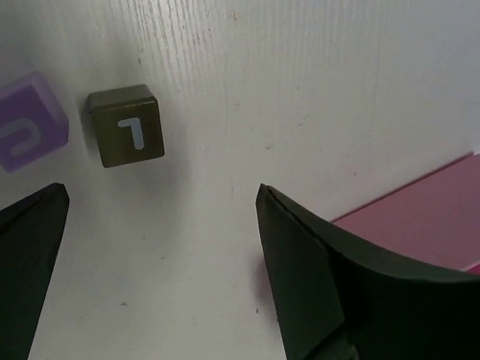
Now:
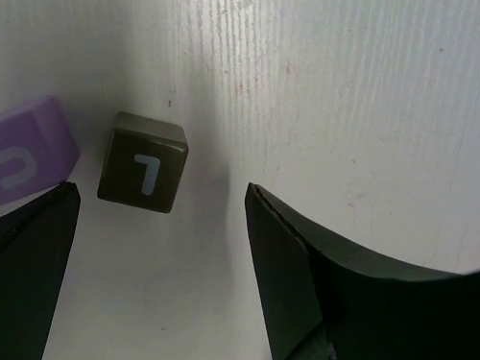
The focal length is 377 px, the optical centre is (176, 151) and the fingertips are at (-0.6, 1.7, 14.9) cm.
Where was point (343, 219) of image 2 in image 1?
[296, 138]
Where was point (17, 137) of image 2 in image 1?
[21, 110]
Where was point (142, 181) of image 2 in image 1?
[132, 140]
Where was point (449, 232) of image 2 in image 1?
[379, 136]
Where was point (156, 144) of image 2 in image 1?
[131, 107]
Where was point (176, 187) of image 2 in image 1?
[161, 134]
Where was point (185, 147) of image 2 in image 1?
[154, 99]
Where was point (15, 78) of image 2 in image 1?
[0, 59]
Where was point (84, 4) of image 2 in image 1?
out of view
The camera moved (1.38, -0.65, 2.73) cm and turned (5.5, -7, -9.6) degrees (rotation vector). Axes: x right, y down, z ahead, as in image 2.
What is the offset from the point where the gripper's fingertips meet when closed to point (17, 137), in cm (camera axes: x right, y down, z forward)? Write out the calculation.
In image 1: (21, 110)
Lens distortion: small
Corrected for the turn = (21, 110) rotated by (-5.5, 7, 9.6) degrees = (79, 127)
Parallax in x = 79 - 17 = 62 px
Pixels from centre = 79 - 176 = -97 px
Depth = (focal length * move right - pixels from centre * move ahead) / parallax = (377 * 1.38 - (-97) * 2.73) / 62 = (520.26 - (-264.81)) / 62 = 785.07 / 62 = 12.7 cm
Right of the camera = (x - centre x) * depth / focal length = (17 - 176) * 12.7 / 377 = -5.4 cm
Down from the camera = (y - centre y) * depth / focal length = (137 - 151) * 12.7 / 377 = -0.5 cm
From the fingertips = (right, down, depth) - fingertips = (-5.4, -0.5, 12.7) - (-0.6, 1.7, 14.9) = (-4.8, -2.2, -2.2) cm
Between the fingers? no
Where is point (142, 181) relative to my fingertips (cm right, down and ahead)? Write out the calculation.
In image 1: (132, 140)
Lens distortion: small
Corrected for the turn = (132, 140) rotated by (-5.5, 7, 9.6) degrees = (177, 173)
Parallax in x = 177 - 142 = 35 px
Pixels from centre = 177 - 176 = 1 px
Depth = (focal length * move right - pixels from centre * move ahead) / parallax = (377 * 1.38 - 1 * 2.73) / 35 = (520.26 - 2.73) / 35 = 517.53 / 35 = 14.8 cm
Right of the camera = (x - centre x) * depth / focal length = (142 - 176) * 14.8 / 377 = -1.3 cm
Down from the camera = (y - centre y) * depth / focal length = (181 - 151) * 14.8 / 377 = 1.2 cm
From the fingertips = (right, down, depth) - fingertips = (-1.3, 1.2, 14.8) - (-0.6, 1.7, 14.9) = (-0.7, -0.5, -0.1) cm
Between the fingers? yes
